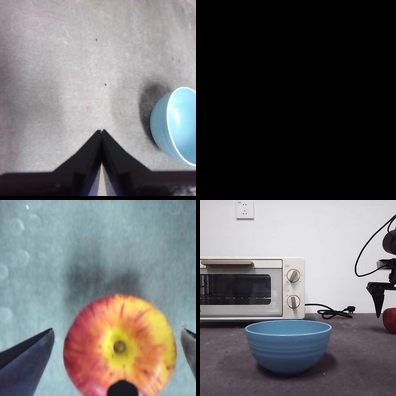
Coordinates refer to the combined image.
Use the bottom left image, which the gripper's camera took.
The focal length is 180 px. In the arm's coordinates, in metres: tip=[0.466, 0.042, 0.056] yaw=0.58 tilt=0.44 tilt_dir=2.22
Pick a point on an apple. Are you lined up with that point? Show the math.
Apple: at (119, 345)
Spot straight below the gripper: (119, 333)
Gap right in the picture ≈ 0.000 m
Gap up in the picture ≈ -0.004 m
Picture right, in the arm's axes = (cos(yaw), sin(yaw)) = (cos(0.58), sin(0.58)) = (0.836, 0.548)
Picture up, in the arm's axes = (-sin(yaw), cos(yaw)) = (-0.548, 0.836)
Move = gap right × picture right + gap up × picture up = 0.000 × (0.836, 0.548) + (-0.004) × (-0.548, 0.836) = (0.002, -0.003) m
Target = tip + move = (0.466, 0.042) + (0.002, -0.003) = (0.468, 0.039) m
Distance to move = √(0.002² + (-0.003)²) = 0.004 m
Lined up (within 0.02 m)? 0.004 < 0.02, so yes
